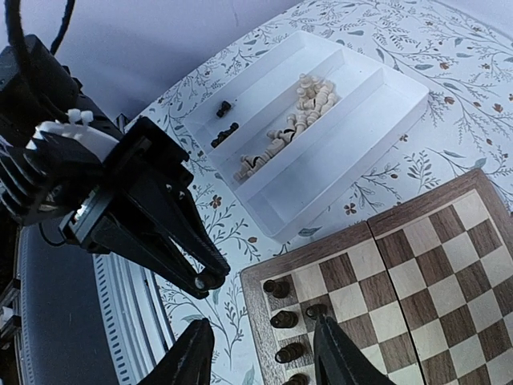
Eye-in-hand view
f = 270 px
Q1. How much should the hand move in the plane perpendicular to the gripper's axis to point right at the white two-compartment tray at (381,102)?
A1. 16.7 centimeters to the right; 5.5 centimeters up

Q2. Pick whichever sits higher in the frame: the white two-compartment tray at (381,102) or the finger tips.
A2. the white two-compartment tray at (381,102)

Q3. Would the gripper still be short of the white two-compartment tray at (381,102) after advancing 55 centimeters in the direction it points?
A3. no

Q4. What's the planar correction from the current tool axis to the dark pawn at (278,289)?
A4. 1.8 centimeters to the right; 9.4 centimeters down

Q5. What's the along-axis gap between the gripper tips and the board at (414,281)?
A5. 9.2 centimeters

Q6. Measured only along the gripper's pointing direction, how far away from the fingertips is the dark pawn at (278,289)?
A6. 11.4 centimeters

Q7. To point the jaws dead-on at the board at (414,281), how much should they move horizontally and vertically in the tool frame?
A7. 13.9 centimeters to the right; 7.5 centimeters down

